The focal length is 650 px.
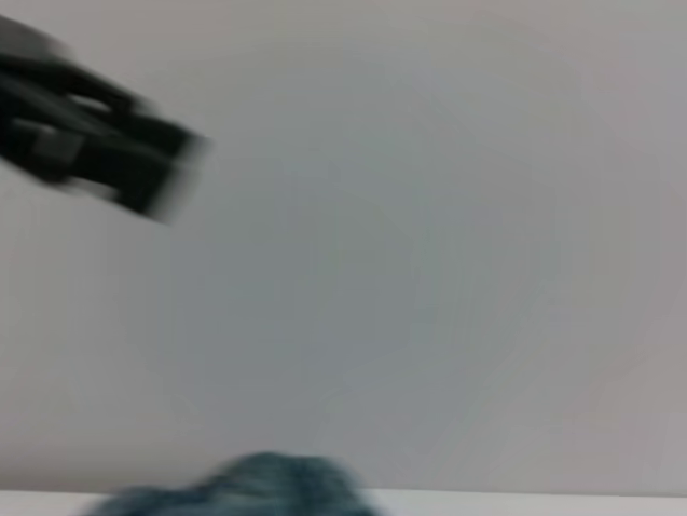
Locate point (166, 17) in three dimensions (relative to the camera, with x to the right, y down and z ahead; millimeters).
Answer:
(-127, -173, 477)

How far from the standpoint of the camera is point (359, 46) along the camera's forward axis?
1.492 ft

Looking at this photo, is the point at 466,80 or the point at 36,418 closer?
the point at 466,80

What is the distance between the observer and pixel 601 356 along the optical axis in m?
0.441

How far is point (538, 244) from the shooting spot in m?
0.442

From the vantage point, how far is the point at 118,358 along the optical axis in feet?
1.667

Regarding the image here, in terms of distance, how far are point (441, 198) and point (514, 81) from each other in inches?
3.55

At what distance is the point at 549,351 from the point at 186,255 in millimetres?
270

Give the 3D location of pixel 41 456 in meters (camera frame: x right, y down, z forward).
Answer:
(-0.241, 0.158, 0.528)

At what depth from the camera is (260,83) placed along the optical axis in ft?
1.541

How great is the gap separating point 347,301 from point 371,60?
0.170m

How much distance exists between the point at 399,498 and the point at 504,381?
0.110 m

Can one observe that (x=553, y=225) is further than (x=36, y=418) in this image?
No

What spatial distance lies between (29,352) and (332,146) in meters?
0.290

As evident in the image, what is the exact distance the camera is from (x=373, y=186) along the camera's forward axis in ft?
1.510

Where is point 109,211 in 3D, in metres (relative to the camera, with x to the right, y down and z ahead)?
(-0.177, -0.035, 0.498)

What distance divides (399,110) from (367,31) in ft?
0.191

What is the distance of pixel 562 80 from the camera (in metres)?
0.431

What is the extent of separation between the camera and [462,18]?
44.0 centimetres

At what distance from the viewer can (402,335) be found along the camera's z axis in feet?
1.525
